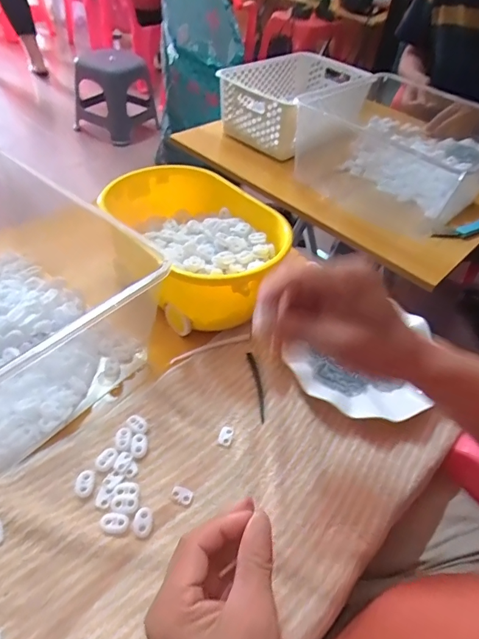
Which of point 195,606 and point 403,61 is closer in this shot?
point 195,606

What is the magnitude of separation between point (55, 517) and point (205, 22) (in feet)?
4.704

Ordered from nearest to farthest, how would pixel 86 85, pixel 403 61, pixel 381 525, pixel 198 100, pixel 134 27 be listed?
pixel 381 525, pixel 403 61, pixel 198 100, pixel 86 85, pixel 134 27

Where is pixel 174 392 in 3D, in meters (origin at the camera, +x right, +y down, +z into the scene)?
(-0.066, 0.075, 0.427)

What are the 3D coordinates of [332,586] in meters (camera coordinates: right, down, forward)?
(0.073, 0.208, 0.327)

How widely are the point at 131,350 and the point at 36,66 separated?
248.7cm

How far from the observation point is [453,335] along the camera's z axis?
47.93 inches

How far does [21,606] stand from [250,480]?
0.632 feet

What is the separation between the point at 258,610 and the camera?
232 mm

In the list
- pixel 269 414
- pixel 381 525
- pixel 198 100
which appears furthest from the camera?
pixel 198 100

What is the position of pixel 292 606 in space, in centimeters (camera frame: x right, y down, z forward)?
(4.0, 21.5, 31.4)

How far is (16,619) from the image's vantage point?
296 mm

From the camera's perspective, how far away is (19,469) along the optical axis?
0.366 m

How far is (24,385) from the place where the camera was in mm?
399

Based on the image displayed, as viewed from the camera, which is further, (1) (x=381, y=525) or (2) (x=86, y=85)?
(2) (x=86, y=85)

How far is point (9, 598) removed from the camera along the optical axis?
30.4 centimetres

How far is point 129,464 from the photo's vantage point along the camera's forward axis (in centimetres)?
37.5

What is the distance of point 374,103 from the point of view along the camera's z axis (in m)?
1.001

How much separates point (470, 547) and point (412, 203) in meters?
0.563

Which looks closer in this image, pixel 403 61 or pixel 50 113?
pixel 403 61

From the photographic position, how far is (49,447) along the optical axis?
0.381 metres

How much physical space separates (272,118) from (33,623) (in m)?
0.777

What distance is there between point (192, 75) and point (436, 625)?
1.340 m
